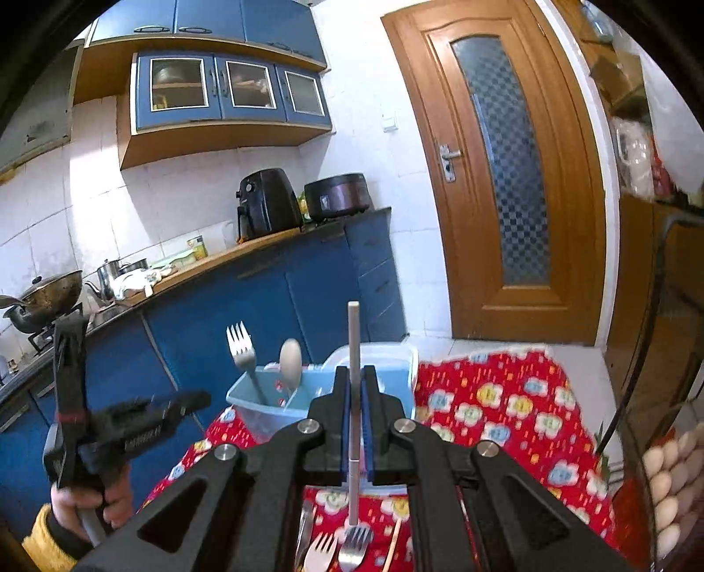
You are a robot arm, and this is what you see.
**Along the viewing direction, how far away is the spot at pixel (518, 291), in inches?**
Somewhere near 46.0 in.

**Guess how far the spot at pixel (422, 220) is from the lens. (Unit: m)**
That's 1.325 m.

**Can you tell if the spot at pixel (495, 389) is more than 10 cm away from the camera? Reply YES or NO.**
YES

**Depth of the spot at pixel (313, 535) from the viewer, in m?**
It's about 0.203 m away.

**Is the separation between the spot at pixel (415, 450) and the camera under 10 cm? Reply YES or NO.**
YES

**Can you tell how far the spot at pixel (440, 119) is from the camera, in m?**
1.004 m from the camera.

